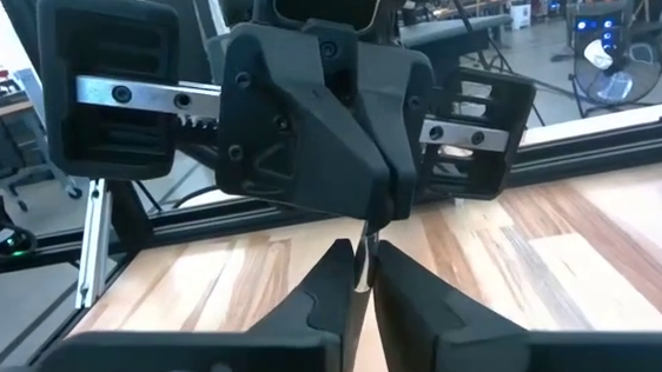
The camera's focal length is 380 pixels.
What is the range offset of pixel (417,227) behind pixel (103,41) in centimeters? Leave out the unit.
27.3
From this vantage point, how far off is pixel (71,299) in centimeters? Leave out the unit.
41.7
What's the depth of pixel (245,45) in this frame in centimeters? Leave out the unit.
12.3
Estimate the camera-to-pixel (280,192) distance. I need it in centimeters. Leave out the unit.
12.9
